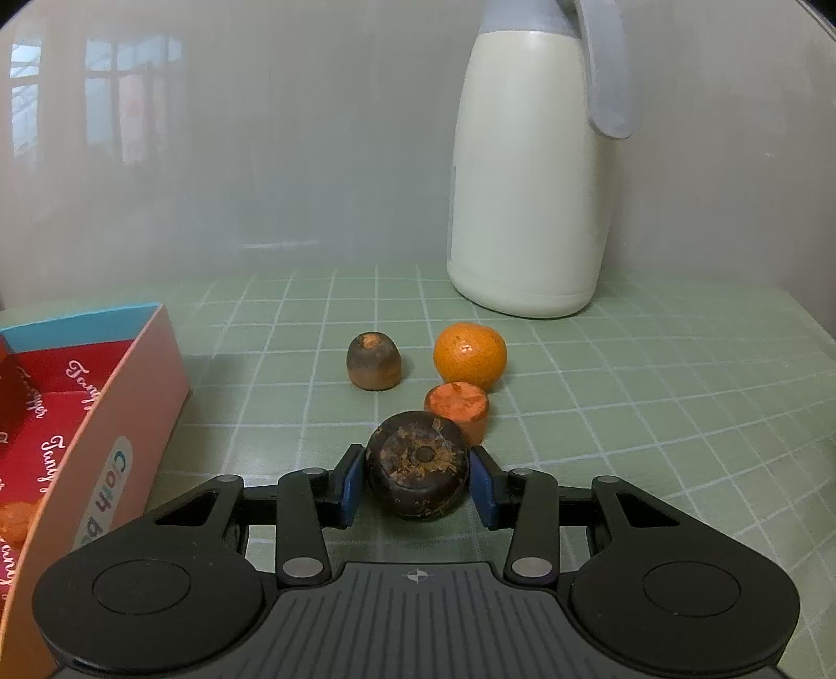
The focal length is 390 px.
**If the dark brown round fruit at column 417, row 465 were picked up and set down right beside the white jug, would it have moved mostly toward the camera or away from the camera?**
away from the camera

**If the small brown fruit at column 374, row 361 drifted to the left in the image, would it gain clearance from the white jug?**
yes

**Reading the image from its left edge, does the small brown fruit at column 374, row 361 come later than the white jug?**
no

